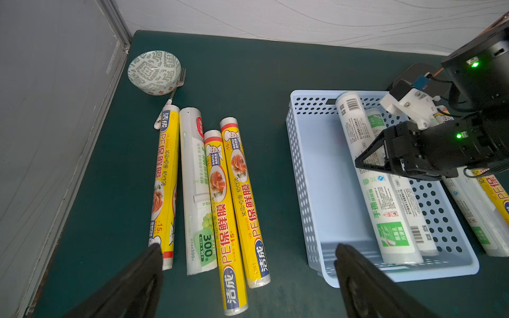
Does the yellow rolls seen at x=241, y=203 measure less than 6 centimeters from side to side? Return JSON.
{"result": true}

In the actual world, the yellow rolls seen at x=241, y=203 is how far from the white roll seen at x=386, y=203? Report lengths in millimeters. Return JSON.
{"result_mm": 253}

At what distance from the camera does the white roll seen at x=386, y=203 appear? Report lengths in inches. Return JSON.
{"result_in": 12.2}

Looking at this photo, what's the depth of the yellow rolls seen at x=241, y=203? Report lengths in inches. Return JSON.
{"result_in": 12.8}

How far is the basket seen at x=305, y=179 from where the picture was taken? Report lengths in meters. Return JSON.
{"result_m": 0.308}

